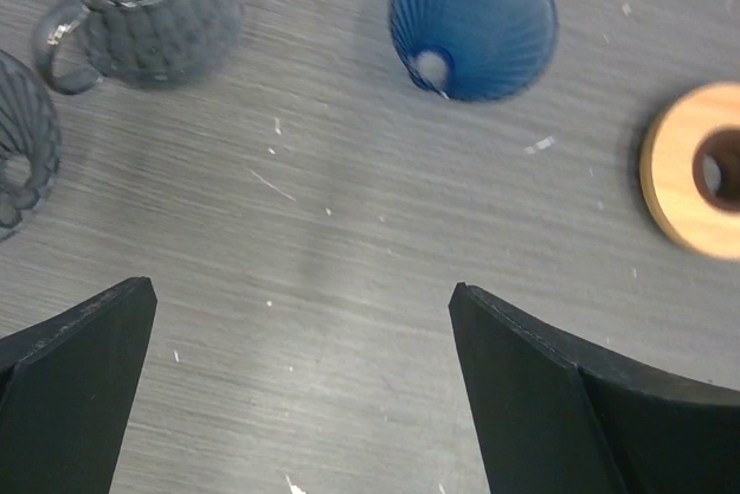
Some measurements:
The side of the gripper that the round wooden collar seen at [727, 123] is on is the right.
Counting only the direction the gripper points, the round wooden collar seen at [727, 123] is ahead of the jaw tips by 199 millimeters.
